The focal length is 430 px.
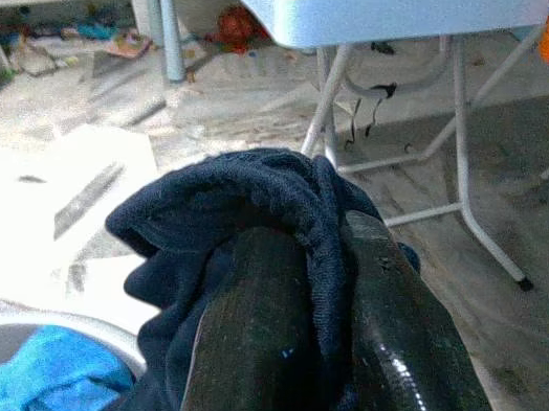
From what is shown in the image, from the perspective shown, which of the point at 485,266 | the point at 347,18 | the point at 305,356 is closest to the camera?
the point at 305,356

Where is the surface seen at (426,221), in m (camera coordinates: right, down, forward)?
(0.421, 0.044, 1.162)

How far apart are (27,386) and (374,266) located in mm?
255

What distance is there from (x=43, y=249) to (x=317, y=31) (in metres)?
0.994

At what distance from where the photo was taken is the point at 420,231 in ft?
3.718

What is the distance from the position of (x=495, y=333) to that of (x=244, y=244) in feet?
3.335

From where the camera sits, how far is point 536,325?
932 mm

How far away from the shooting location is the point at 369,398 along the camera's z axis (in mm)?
56

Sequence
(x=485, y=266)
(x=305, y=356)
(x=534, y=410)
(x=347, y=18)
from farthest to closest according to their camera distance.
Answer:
(x=485, y=266)
(x=534, y=410)
(x=347, y=18)
(x=305, y=356)

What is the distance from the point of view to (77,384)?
250mm

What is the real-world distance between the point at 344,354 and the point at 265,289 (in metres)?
0.016

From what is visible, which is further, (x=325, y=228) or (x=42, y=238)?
(x=42, y=238)

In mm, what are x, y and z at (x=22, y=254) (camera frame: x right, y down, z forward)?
(-634, 124, 1071)

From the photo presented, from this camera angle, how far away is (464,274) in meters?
1.028

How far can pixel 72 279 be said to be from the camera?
3.330 feet

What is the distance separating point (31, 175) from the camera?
4.267 ft

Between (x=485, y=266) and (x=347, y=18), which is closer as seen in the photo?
(x=347, y=18)

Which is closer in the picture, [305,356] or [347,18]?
[305,356]

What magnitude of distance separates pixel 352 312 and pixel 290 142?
1.385 meters

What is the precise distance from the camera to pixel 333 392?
6.5cm

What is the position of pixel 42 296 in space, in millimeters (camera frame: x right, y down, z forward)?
(-534, 210, 982)

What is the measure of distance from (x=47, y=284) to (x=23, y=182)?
0.434 metres

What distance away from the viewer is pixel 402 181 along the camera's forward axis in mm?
1277
